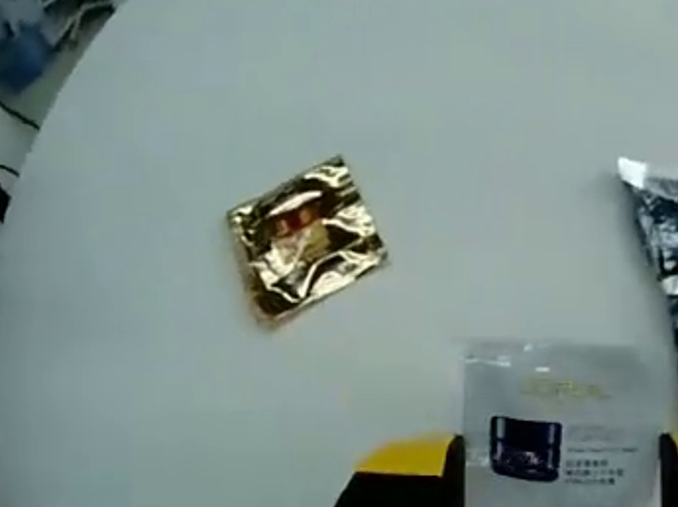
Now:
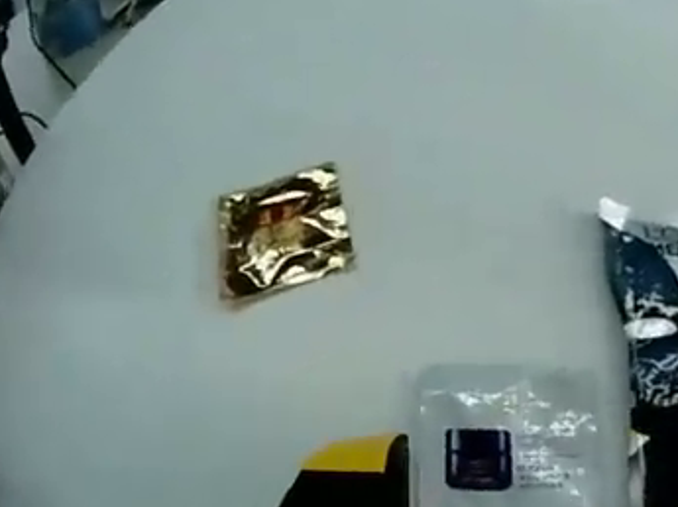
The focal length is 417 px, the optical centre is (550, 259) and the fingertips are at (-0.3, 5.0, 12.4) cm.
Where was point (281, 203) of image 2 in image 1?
[295, 209]
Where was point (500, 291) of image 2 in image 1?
[536, 266]
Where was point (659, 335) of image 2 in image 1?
out of view
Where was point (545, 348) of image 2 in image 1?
[587, 314]
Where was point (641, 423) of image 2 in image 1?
out of view
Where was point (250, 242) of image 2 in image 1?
[272, 256]
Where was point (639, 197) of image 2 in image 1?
[651, 153]
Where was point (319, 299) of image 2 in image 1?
[357, 302]
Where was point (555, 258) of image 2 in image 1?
[582, 225]
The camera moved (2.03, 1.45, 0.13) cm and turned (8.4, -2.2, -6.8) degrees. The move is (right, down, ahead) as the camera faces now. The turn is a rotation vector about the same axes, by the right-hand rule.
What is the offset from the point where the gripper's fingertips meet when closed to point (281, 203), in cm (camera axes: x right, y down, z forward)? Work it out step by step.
Same point in image 1: (295, 209)
Lens distortion: too large to triangulate
Estimated depth ≈ 16.2 cm
Right of the camera ≈ -12.4 cm
Down from the camera ≈ -2.6 cm
From the fingertips = (right, down, depth) - fingertips = (-12.4, -2.6, 16.2) - (-0.3, 5.0, 12.4) = (-12.1, -7.6, 3.8) cm
Would closing now pinch that exact spot? no
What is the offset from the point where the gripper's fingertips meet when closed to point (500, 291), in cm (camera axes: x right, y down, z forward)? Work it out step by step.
Same point in image 1: (536, 266)
Lens distortion: small
With the camera's turn undone = (536, 266) rotated by (-8.4, 2.2, 6.8) degrees = (548, 327)
Shift in x = 548 - 500 = 48 px
Pixels from centre = 548 - 550 = -2 px
Depth = (focal length * move right - pixels from centre * move ahead) / shift = (417 * 2.03 - (-2) * 0.13) / 48 = (846.51 - (-0.26)) / 48 = 846.77 / 48 = 17.6 cm
Right of the camera = (x - centre x) * depth / focal length = (500 - 550) * 17.6 / 417 = -2.1 cm
Down from the camera = (y - centre y) * depth / focal length = (291 - 259) * 17.6 / 417 = 1.4 cm
From the fingertips = (right, down, depth) - fingertips = (-2.1, 1.4, 17.6) - (-0.3, 5.0, 12.4) = (-1.8, -3.6, 5.2) cm
Would closing now pinch that exact spot? no
